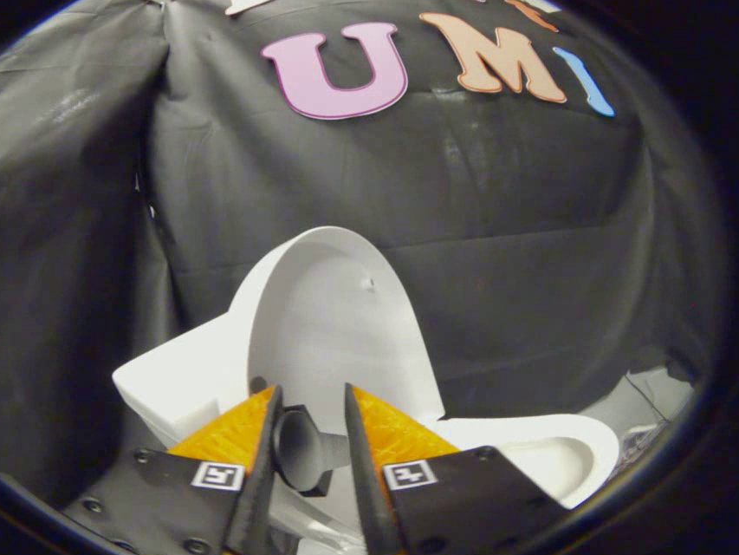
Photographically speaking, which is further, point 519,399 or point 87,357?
point 519,399

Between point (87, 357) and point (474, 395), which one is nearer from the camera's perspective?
point (87, 357)

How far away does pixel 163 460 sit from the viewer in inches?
1.96

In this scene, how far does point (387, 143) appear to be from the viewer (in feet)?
1.68

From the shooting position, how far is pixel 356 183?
53.3 centimetres

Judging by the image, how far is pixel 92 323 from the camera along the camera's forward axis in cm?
28.8

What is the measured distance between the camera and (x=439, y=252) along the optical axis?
1.879 ft

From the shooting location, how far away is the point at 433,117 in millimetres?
490

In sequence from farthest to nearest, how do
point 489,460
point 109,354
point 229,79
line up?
point 229,79 → point 109,354 → point 489,460

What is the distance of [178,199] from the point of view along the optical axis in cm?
48.5

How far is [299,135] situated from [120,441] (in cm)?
76.2

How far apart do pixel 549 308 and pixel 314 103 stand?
0.75 meters

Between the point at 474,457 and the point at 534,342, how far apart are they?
2.270ft

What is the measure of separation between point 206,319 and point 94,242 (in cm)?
32.4

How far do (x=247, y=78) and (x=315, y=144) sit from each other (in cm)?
26.9

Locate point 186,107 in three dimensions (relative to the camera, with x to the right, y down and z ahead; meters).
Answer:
(-0.396, -0.464, 0.438)

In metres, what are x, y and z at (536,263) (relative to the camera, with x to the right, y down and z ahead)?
(0.393, -0.038, 0.580)

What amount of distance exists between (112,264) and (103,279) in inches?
1.62

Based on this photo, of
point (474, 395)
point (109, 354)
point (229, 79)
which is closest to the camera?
point (109, 354)

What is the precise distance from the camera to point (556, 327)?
615 mm

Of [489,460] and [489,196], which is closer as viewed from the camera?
[489,460]

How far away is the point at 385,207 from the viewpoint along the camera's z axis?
0.55m

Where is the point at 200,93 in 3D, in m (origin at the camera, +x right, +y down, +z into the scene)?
(-0.365, -0.506, 0.438)
